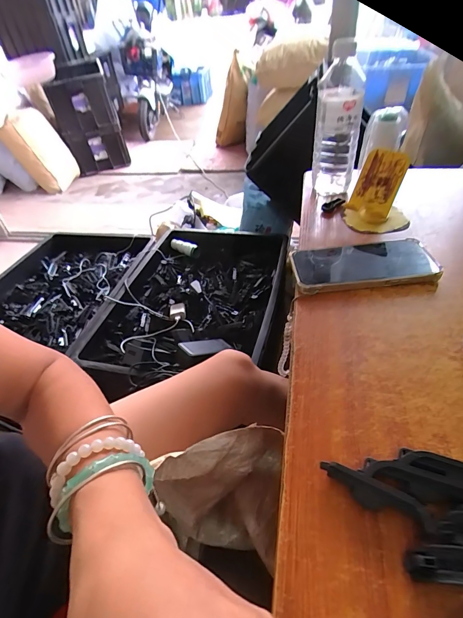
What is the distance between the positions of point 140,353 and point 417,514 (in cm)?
58.9

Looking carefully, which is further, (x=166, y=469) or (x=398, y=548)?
(x=166, y=469)

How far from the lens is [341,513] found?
0.759 feet

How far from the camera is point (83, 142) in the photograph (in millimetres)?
2498

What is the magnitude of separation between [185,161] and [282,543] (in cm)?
271.8

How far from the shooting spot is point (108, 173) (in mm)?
2545

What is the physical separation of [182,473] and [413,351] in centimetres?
24.6

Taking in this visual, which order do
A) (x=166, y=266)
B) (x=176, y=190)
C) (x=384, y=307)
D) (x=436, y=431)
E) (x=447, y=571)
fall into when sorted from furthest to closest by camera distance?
(x=176, y=190), (x=166, y=266), (x=384, y=307), (x=436, y=431), (x=447, y=571)

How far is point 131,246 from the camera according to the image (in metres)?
1.122

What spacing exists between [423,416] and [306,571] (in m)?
0.151

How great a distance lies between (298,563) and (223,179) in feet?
7.887

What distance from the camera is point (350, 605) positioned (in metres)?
0.195

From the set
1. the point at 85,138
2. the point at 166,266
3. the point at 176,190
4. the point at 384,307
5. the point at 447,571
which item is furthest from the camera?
the point at 85,138

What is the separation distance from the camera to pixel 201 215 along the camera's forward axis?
135.3 centimetres

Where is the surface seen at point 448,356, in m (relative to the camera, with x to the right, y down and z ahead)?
(0.207, 0.045, 0.321)

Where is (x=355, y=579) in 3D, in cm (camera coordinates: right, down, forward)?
(7.5, 16.4, 20.4)

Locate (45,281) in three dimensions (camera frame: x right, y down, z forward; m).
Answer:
(-0.587, -0.087, 1.066)

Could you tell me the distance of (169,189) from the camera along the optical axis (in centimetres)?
228.0

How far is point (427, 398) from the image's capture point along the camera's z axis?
29.0 centimetres

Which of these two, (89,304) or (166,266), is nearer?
(89,304)

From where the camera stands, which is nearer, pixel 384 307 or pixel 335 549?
pixel 335 549

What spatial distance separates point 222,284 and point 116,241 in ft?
1.408

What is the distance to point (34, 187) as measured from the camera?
2366 millimetres
